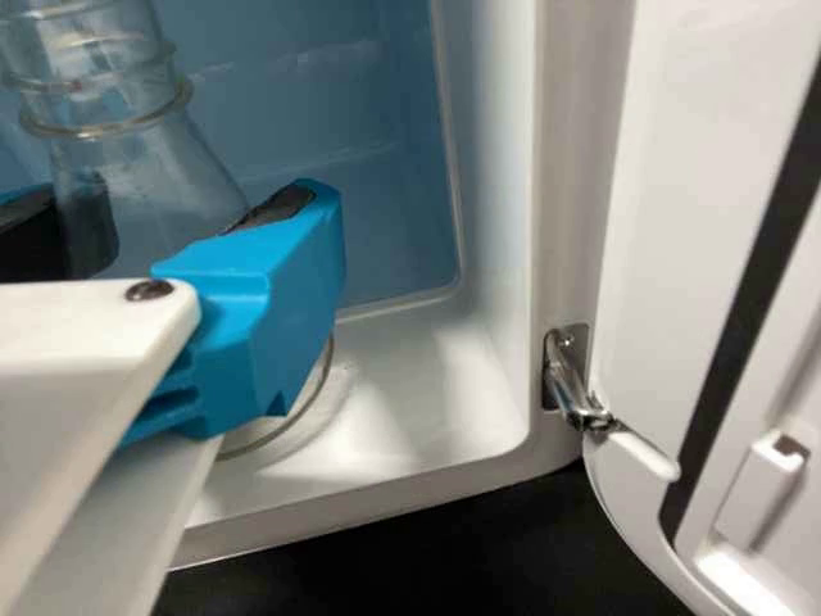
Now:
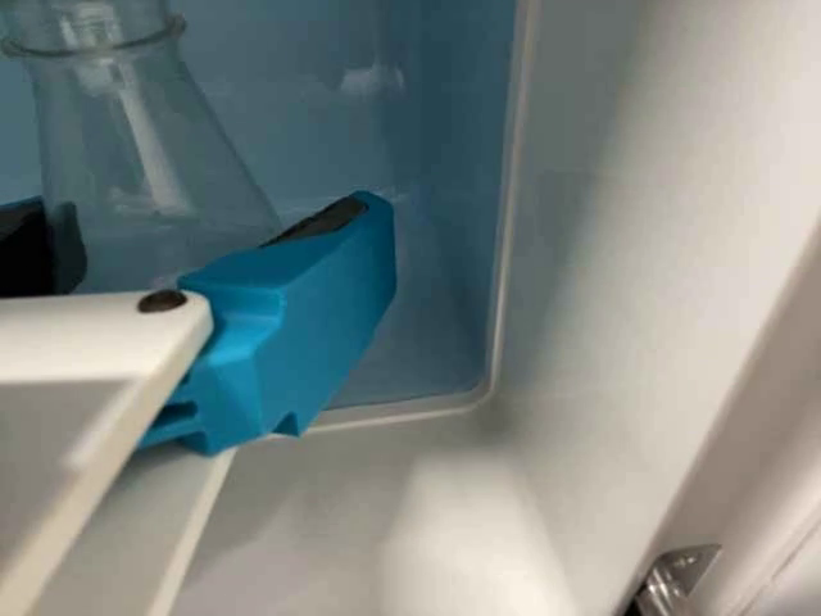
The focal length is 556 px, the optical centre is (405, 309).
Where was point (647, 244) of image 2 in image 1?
[506, 120]
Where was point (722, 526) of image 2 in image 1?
[581, 308]
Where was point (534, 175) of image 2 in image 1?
[461, 94]
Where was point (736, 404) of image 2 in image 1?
[550, 207]
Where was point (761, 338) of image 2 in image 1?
[546, 157]
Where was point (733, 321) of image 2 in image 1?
[535, 152]
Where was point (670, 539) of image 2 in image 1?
[550, 323]
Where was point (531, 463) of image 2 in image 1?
[492, 320]
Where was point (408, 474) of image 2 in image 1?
[405, 344]
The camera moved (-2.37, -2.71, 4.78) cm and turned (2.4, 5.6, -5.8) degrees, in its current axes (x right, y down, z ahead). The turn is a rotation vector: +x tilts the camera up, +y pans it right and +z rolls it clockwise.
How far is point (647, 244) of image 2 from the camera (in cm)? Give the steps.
In image 1: (506, 120)
Lens distortion: small
With the camera's turn undone = (506, 120) rotated by (-2.4, -5.6, 5.8) degrees = (467, 156)
Disparity in x = 467 - 647 = -180 px
Pixels from centre = 467 - 405 = 62 px
Depth = (focal length * move right - pixels from centre * move ahead) / disparity = (556 * (-2.37) - 62 * 4.78) / (-180) = (-1317.72 - 296.36) / (-180) = -1614.08 / (-180) = 9.0 cm
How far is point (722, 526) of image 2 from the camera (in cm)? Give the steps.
In image 1: (581, 308)
Lens distortion: small
With the camera's turn undone = (581, 308) rotated by (-2.4, -5.6, 5.8) degrees = (521, 346)
Disparity in x = 521 - 722 = -201 px
Pixels from centre = 521 - 405 = 116 px
Depth = (focal length * move right - pixels from centre * move ahead) / disparity = (556 * (-2.37) - 116 * 4.78) / (-201) = (-1317.72 - 554.48) / (-201) = -1872.2 / (-201) = 9.3 cm
